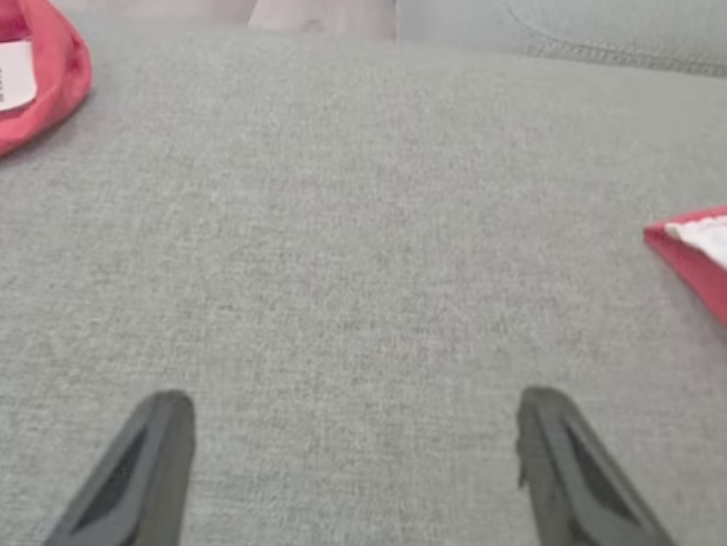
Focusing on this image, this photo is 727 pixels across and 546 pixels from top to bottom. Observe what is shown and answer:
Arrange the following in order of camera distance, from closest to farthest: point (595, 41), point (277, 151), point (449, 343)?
1. point (449, 343)
2. point (277, 151)
3. point (595, 41)

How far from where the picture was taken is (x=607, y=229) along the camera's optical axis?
0.850 feet

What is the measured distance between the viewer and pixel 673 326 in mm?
221

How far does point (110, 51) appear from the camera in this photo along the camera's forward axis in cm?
35.5

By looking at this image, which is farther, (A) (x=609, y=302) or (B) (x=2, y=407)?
(A) (x=609, y=302)

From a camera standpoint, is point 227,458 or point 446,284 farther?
point 446,284

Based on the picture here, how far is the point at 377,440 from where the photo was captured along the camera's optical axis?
180 millimetres

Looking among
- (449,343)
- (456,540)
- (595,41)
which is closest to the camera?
(456,540)

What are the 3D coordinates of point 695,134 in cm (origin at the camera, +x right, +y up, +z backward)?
(13.1, 5.4, -33.3)

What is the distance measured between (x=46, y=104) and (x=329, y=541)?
18.2 centimetres

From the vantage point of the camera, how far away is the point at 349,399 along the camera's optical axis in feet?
0.620

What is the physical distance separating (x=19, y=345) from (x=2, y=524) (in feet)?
0.166

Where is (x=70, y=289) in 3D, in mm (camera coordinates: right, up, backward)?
(-74, -4, -210)

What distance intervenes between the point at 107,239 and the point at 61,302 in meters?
0.029

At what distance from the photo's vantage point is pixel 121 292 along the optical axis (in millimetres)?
211

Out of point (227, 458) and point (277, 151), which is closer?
point (227, 458)

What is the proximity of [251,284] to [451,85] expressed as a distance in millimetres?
174

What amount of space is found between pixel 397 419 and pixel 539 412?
0.291 ft

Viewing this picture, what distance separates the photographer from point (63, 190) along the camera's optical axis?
0.815 feet

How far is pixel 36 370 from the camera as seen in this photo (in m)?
0.187

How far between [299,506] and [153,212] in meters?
0.113

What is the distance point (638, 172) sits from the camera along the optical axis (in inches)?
11.61

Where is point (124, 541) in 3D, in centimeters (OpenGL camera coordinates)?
(-2.3, -2.6, -7.8)
